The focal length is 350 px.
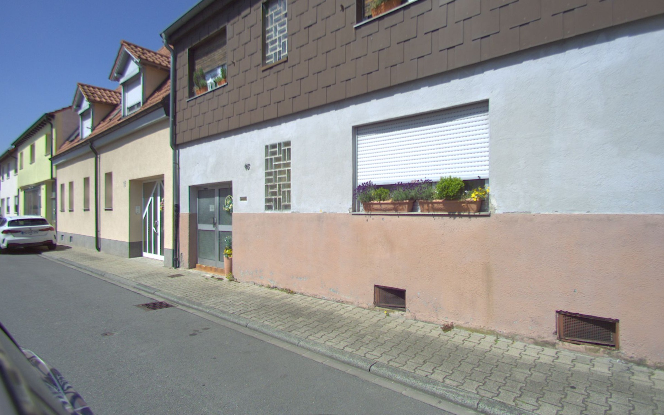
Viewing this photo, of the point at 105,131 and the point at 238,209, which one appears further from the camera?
the point at 105,131

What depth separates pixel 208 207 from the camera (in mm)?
8764

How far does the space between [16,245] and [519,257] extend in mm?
16932

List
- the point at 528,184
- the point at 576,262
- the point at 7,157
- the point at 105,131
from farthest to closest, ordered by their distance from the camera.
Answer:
the point at 7,157 → the point at 105,131 → the point at 528,184 → the point at 576,262

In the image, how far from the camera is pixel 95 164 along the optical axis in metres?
13.0

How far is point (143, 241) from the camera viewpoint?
11455 mm

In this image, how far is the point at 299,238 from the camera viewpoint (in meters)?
5.98

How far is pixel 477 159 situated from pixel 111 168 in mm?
12392

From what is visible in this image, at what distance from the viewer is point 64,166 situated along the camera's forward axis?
54.9 feet

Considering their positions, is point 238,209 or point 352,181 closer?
point 352,181

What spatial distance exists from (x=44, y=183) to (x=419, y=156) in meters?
23.6

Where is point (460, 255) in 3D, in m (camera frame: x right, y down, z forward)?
(1.63, 0.58, 4.19)

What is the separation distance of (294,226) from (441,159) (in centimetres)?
277

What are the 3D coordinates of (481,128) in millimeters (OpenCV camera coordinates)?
(1861, -904, 4145)

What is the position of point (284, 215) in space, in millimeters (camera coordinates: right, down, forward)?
(-772, 169, 6258)

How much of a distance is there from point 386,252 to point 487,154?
1.80m

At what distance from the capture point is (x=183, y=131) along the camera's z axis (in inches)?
340

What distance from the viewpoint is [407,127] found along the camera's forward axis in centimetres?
481

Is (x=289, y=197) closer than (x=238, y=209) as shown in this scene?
Yes

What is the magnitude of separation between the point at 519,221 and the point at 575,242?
0.54 meters

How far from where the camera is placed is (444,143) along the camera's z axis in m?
4.46

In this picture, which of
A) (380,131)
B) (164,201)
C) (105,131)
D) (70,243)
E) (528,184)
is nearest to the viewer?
(528,184)

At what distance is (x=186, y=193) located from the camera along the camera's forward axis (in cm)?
874
